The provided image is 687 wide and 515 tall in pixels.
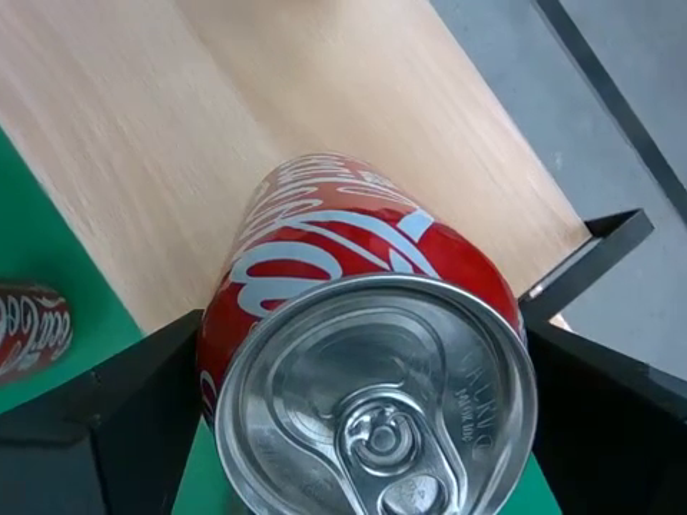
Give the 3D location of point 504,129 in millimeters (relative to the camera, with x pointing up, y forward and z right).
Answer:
(62, 229, 78)

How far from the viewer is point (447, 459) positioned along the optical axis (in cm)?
7.6

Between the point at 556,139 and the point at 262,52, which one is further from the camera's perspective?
the point at 556,139

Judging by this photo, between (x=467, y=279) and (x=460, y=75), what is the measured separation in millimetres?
177

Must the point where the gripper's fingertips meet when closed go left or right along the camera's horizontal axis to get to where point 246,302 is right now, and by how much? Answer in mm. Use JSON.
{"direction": "left", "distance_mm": 21}

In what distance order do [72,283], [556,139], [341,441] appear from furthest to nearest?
[556,139]
[72,283]
[341,441]

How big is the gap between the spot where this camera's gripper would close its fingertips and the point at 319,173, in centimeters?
5.0

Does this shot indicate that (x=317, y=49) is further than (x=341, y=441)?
Yes

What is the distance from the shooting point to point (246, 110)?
204mm

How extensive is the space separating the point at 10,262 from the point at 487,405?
0.341m

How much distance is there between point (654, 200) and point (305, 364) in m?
1.662

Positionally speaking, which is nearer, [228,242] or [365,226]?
[365,226]

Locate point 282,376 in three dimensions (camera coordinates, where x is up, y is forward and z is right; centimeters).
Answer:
(-1.8, 7.1, -0.9)

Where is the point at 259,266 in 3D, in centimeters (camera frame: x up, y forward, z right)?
(-0.2, 7.9, -1.4)

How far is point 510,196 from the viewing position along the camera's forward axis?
0.742 feet

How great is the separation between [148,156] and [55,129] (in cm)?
3.9

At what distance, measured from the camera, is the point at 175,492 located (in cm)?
8.4

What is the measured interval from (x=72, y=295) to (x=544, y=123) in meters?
1.382

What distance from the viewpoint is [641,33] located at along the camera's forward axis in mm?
1485

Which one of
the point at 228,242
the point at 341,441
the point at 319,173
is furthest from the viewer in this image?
the point at 228,242

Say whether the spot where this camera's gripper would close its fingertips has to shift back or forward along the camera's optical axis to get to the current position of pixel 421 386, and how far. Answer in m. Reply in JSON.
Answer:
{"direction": "back", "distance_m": 0.036}

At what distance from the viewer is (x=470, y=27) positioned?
1.360m

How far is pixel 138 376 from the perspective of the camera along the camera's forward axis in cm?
7.1

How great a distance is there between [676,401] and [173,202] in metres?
0.179

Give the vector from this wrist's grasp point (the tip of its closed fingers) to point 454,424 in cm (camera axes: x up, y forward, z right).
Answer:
(-1.0, -3.4, 1.3)

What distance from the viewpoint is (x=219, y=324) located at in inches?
3.10

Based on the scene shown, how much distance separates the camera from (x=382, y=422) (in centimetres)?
7.2
